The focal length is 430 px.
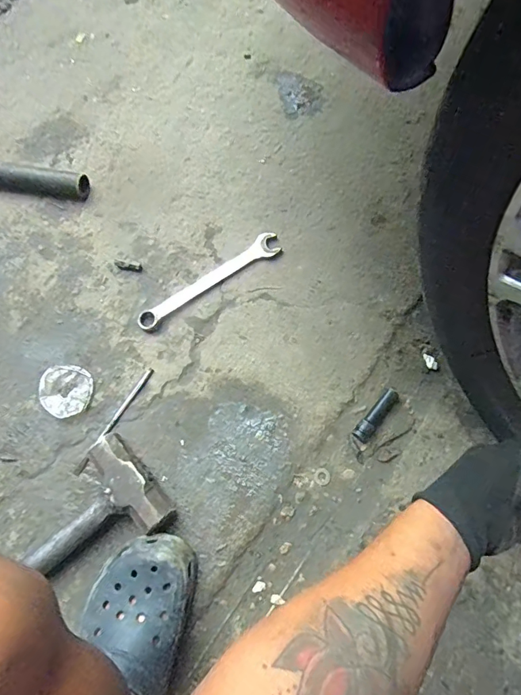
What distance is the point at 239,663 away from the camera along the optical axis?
227mm

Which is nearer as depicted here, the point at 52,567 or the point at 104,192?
the point at 52,567

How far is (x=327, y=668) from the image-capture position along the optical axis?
0.740 feet

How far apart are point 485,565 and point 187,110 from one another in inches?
29.71

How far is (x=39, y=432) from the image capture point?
1.901 feet

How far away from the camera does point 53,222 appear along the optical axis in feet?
2.16

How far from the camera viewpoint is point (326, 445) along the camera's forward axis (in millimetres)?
551

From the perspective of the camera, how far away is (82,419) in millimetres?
575

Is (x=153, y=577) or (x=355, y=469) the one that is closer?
(x=153, y=577)

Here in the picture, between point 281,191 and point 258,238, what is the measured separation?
8.5 centimetres

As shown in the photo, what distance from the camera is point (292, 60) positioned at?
27.52 inches

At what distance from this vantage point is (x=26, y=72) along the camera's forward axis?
2.404ft

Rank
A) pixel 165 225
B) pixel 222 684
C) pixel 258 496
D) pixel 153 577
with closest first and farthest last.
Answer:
pixel 222 684, pixel 153 577, pixel 258 496, pixel 165 225

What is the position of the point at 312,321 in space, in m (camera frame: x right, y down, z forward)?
(0.071, -0.036, 0.589)

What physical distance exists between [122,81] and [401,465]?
2.393 ft

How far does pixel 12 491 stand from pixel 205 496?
0.25 metres

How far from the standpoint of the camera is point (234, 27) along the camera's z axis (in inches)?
28.56

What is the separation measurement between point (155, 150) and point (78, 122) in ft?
0.47

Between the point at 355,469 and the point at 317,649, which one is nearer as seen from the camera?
the point at 317,649

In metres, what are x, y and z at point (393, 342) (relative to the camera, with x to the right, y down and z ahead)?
(0.178, -0.006, 0.576)

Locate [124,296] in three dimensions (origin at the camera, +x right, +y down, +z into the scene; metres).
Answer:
(-0.197, -0.074, 0.624)

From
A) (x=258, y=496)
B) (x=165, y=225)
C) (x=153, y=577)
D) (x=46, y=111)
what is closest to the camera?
(x=153, y=577)

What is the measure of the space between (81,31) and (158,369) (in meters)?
0.62
